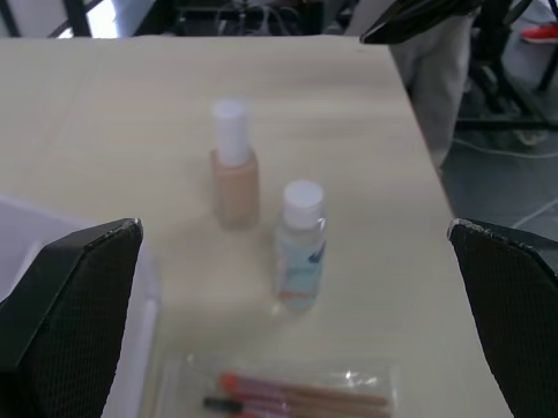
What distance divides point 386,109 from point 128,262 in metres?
0.47

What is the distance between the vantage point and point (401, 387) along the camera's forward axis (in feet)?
0.94

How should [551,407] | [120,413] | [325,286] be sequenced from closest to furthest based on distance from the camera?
1. [551,407]
2. [120,413]
3. [325,286]

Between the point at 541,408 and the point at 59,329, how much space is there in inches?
2.87

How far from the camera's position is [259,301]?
0.33 meters

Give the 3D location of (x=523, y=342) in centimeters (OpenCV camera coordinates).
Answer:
(4.0, 2.2, 7.6)

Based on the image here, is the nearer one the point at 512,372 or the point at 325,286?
the point at 512,372

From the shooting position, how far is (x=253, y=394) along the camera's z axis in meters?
0.28

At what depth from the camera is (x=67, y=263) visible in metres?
0.07

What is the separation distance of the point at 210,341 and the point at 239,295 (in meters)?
0.04

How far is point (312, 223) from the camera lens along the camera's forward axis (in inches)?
10.76

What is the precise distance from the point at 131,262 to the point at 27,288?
1.18 inches

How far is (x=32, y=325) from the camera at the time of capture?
5.9 centimetres

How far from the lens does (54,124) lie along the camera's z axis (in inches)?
19.48

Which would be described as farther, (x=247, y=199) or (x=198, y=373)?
(x=247, y=199)

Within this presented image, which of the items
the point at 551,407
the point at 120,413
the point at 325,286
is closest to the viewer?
the point at 551,407

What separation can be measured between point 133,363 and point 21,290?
0.23 m

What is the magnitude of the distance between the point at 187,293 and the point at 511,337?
280 mm

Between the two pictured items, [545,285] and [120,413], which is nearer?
[545,285]

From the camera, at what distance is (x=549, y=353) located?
0.07m

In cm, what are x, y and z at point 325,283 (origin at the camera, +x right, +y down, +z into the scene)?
(3.4, 5.5, 34.4)

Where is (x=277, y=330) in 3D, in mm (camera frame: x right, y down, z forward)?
(-1, 83, 315)

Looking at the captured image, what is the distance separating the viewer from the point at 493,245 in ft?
0.28
